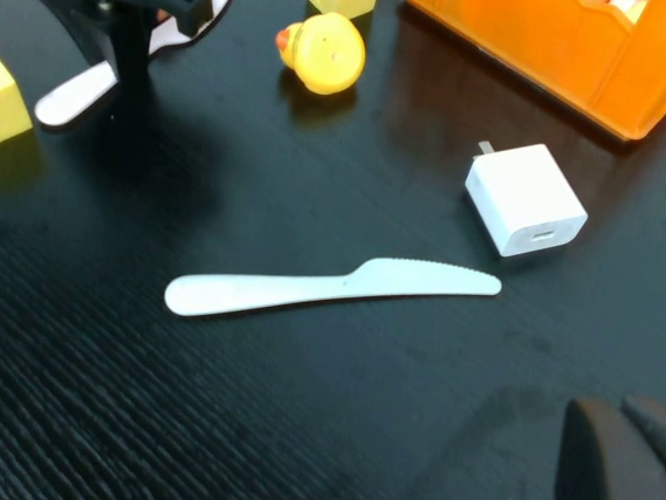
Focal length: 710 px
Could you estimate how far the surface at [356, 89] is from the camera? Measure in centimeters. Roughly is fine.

Roughly 46cm.

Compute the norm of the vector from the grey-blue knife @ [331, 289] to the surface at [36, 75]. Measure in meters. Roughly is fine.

Around 0.23m, point to point.

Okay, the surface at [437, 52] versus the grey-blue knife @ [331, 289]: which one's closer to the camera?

The closer one is the grey-blue knife @ [331, 289].

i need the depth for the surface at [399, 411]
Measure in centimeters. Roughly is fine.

Maybe 34cm.

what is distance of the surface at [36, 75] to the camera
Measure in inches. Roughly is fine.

I'd say 17in.

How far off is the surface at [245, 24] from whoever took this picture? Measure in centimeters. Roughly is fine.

Its depth is about 48cm.

